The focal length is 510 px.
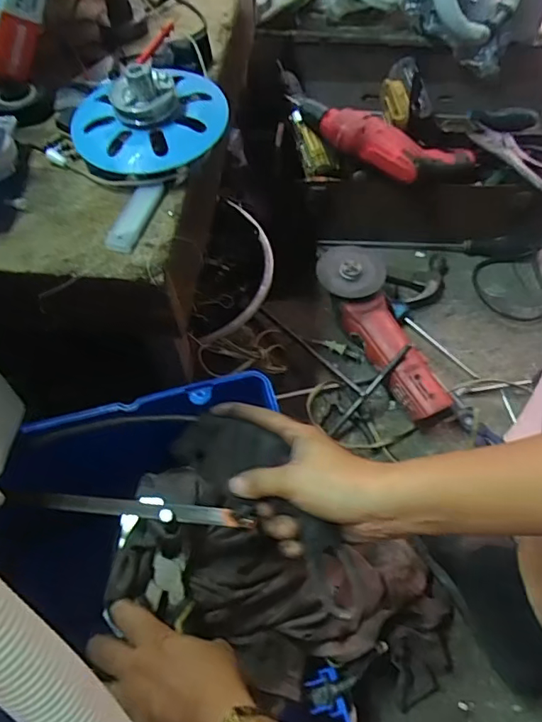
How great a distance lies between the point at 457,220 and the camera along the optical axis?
83.0cm

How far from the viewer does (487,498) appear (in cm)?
32.3

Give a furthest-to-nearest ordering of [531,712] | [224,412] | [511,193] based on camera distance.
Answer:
[511,193] → [531,712] → [224,412]

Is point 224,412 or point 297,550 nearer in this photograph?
point 297,550

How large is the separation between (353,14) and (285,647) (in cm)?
100.4

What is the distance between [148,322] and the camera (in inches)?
19.92

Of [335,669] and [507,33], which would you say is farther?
[507,33]

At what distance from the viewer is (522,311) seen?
801mm

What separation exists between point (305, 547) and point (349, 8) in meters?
0.945

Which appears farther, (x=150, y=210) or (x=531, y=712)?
(x=531, y=712)

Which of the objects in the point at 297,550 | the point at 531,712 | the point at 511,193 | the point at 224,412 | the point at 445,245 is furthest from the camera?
the point at 445,245

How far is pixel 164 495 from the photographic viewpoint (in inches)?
18.48

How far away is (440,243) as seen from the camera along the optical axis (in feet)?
2.841

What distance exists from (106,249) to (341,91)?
0.692 metres

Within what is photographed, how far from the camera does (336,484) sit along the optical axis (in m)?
0.343

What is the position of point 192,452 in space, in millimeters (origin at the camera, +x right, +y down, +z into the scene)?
(-65, 76, 424)

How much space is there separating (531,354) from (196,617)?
605 millimetres

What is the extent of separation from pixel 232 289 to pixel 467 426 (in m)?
0.385

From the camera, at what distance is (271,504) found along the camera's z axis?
37.6 cm

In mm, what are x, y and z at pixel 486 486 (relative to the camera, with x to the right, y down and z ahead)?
(135, 79, 322)

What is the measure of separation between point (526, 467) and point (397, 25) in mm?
886

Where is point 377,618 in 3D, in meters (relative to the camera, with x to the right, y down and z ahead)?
(0.106, 0.256, 0.512)

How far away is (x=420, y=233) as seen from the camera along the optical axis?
85.3 centimetres
